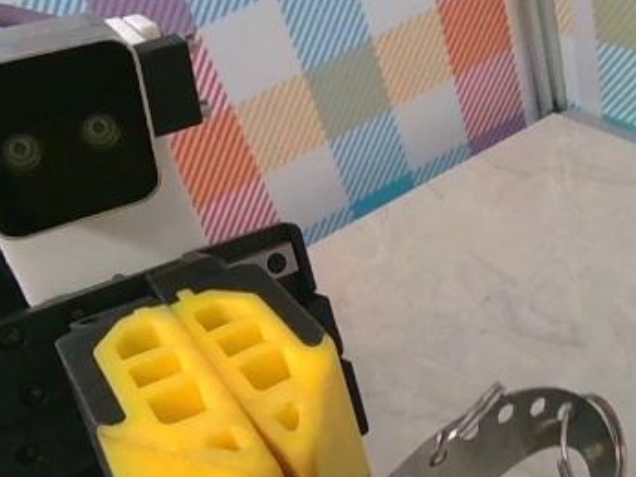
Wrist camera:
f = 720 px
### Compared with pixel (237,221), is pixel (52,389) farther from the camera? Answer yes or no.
no

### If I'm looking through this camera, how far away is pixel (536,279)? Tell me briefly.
The depth of pixel (536,279) is 0.640m.

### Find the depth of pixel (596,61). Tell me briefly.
In camera coordinates, pixel (596,61) has a depth of 0.829m.

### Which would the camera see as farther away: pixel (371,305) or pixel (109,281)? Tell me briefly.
Comparing pixel (371,305) with pixel (109,281), the object at greater depth is pixel (371,305).

